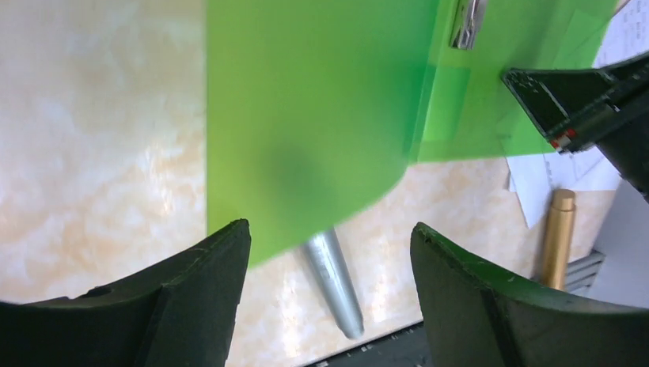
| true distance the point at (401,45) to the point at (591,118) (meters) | 0.167 |
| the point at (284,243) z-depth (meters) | 0.316 |
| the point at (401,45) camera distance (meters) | 0.285 |
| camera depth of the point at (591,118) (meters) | 0.276 |
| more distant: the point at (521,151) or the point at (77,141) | point at (521,151) |
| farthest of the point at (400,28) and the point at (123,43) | point at (400,28) |
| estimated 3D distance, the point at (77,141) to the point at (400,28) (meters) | 0.247 |
